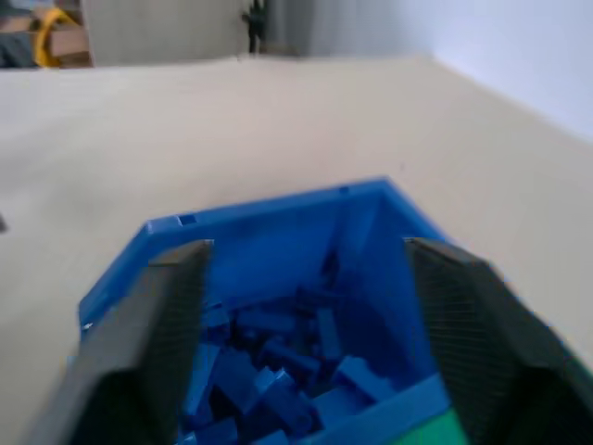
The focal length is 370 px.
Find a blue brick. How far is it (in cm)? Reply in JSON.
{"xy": [303, 368], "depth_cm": 19.7}
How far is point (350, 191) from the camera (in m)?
0.214
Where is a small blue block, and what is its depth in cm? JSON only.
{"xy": [353, 373], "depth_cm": 18.1}
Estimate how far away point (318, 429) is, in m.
0.168
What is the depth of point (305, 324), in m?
0.220
